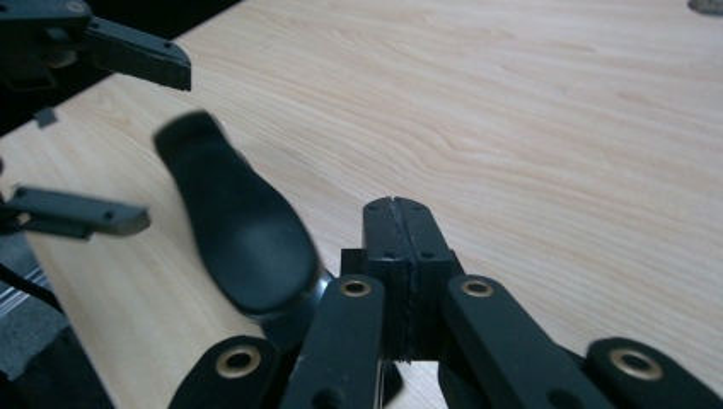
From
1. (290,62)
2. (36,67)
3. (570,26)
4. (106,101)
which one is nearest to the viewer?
(36,67)

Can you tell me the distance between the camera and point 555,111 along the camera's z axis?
0.271m

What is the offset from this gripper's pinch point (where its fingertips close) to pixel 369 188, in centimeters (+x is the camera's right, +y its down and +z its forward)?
(-0.3, -1.8, 14.6)

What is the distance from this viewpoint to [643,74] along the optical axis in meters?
0.279

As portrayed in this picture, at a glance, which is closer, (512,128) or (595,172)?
(595,172)

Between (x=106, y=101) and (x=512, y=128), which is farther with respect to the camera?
(x=106, y=101)

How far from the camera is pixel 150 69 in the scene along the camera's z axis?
172mm

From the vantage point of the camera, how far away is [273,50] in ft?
1.417

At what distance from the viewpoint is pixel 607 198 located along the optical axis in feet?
0.705

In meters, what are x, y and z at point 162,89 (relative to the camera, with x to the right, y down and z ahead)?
(-0.228, -0.132, 0.424)

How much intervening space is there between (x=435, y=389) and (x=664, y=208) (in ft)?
0.528

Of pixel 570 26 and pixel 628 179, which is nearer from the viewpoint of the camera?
pixel 628 179

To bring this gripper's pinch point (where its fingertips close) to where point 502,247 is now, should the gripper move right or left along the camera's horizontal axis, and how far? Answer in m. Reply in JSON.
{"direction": "right", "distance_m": 0.071}

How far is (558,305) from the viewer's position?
0.594 ft

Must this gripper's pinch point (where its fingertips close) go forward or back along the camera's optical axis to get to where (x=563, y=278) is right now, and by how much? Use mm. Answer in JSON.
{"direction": "forward", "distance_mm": 77}

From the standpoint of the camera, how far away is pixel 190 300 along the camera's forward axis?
0.227 metres

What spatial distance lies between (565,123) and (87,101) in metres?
0.511

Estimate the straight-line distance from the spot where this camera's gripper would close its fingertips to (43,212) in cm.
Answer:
12.8

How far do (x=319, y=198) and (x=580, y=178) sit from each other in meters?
0.169

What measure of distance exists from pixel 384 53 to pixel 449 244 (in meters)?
0.239

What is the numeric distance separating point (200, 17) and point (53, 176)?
0.340 meters

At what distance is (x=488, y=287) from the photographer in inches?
2.73

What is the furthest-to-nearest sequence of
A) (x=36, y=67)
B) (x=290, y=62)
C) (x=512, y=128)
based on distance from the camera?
(x=290, y=62) > (x=512, y=128) > (x=36, y=67)

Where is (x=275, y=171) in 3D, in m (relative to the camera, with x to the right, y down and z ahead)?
(-0.067, -0.026, 0.290)

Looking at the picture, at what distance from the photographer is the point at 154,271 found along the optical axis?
0.247 m

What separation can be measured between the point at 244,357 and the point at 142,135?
378 mm

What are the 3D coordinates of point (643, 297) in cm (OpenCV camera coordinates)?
(13.5, 4.5, 17.6)
